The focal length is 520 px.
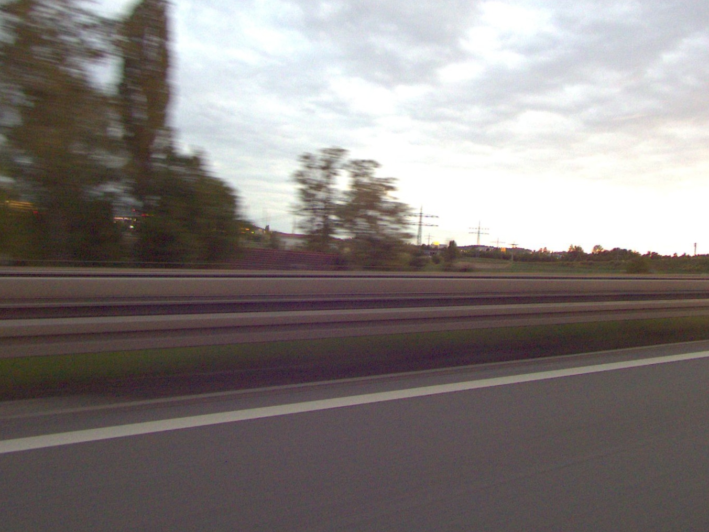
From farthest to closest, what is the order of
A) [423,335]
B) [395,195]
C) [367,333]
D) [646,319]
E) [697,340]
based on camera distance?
1. [395,195]
2. [646,319]
3. [697,340]
4. [423,335]
5. [367,333]

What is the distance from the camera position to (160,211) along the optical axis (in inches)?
1876

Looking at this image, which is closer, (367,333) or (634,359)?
(367,333)

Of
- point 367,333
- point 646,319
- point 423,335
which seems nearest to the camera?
point 367,333

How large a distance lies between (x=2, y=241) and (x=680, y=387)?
4616 cm

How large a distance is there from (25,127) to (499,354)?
47.5 meters

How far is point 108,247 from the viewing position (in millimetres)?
67212

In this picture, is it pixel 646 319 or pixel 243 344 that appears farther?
pixel 646 319

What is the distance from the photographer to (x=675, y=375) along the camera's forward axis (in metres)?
7.01

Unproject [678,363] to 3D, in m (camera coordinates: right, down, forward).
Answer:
(4.90, 1.41, 7.72)

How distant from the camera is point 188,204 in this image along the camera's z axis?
155 feet

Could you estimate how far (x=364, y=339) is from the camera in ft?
26.0

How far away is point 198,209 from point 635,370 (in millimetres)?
44420

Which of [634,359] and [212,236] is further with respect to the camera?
[212,236]

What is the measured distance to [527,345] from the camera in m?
8.73

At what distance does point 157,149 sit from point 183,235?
614 inches

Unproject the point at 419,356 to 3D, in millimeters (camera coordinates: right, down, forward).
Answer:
(960, 1277, 7607)

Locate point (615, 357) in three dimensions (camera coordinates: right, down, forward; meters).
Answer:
(4.17, 1.41, 8.19)

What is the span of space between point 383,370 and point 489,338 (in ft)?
9.12

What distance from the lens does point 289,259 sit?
5544 centimetres

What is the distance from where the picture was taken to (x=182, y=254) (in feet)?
146

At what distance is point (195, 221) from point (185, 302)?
39288 millimetres

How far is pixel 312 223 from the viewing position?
66476 millimetres
